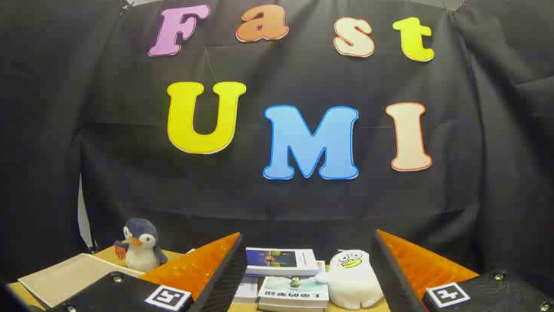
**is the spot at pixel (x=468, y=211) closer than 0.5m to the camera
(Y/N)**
N

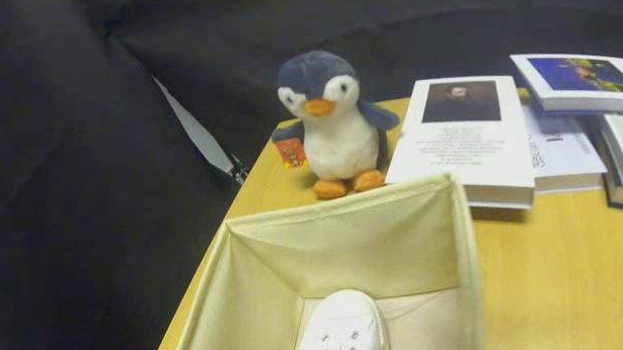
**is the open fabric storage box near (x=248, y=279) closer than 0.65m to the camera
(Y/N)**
Y

